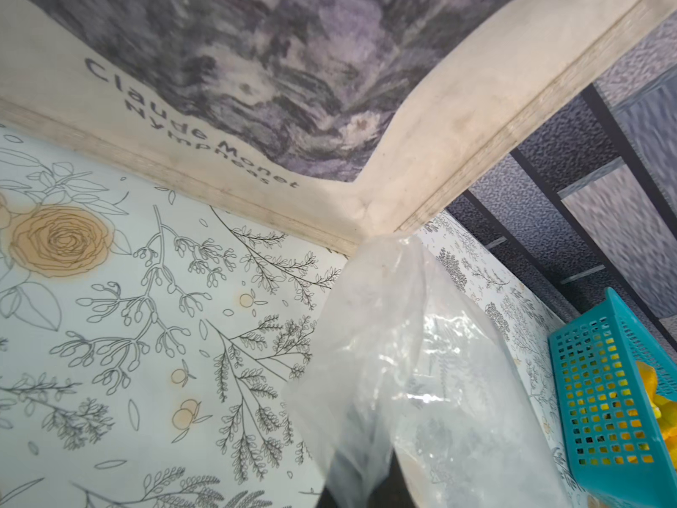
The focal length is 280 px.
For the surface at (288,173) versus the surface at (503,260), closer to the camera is the surface at (288,173).
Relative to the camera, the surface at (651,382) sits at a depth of 344 mm.
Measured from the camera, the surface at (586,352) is 370 mm away.
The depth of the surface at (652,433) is 263 mm.
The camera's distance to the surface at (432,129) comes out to 162 mm.
